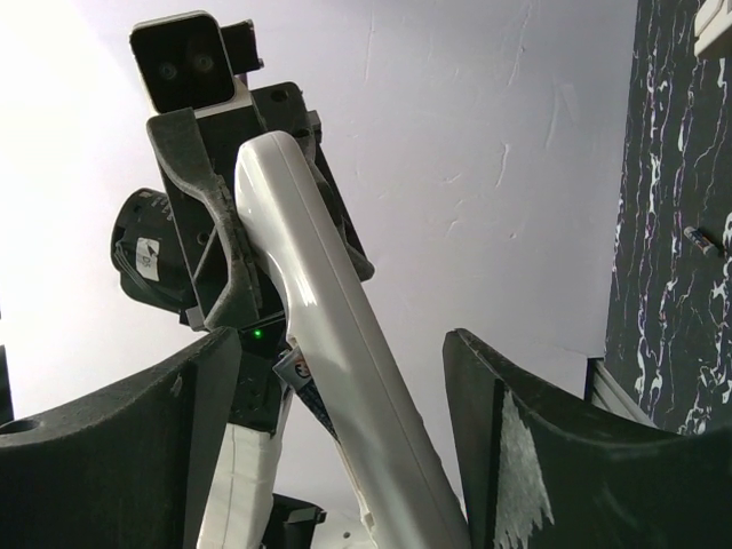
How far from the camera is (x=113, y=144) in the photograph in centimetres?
74.2

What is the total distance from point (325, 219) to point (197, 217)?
100 mm

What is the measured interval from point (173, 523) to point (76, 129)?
2.658 feet

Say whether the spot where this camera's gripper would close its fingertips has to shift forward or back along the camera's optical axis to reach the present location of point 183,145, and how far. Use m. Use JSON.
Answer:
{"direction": "forward", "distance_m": 0.056}

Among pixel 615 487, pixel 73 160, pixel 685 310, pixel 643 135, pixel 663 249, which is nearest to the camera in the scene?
pixel 615 487

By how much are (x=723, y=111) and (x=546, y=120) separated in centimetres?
25.7

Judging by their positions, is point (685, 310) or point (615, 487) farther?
point (685, 310)

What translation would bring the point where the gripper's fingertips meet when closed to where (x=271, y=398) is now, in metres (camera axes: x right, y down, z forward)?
(-0.053, 0.062, 0.174)

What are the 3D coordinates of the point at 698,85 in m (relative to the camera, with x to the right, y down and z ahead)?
(0.297, -0.169, 0.442)

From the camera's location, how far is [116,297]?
0.788m

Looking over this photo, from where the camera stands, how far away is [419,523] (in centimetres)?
11.6

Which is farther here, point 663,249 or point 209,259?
point 663,249

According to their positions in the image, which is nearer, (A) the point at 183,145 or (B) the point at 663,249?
(A) the point at 183,145

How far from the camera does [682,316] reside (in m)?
0.455

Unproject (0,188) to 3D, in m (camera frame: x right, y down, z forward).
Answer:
(-0.587, -0.139, 0.787)

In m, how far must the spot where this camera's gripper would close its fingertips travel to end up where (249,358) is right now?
0.170

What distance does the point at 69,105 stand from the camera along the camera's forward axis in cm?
74.1

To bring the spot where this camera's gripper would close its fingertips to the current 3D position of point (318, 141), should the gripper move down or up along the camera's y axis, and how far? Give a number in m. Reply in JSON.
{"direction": "up", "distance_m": 0.080}

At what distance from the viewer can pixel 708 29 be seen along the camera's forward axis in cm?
37.7

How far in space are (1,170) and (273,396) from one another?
2.412 ft

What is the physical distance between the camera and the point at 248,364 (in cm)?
30.6

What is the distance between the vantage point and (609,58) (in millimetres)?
615

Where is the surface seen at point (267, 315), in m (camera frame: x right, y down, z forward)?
(-0.040, 0.016, 0.200)

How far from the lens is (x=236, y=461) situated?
0.369 meters

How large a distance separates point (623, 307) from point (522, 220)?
168mm

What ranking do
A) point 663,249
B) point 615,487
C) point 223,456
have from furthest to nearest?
point 663,249
point 223,456
point 615,487

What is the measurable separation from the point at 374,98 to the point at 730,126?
0.413m
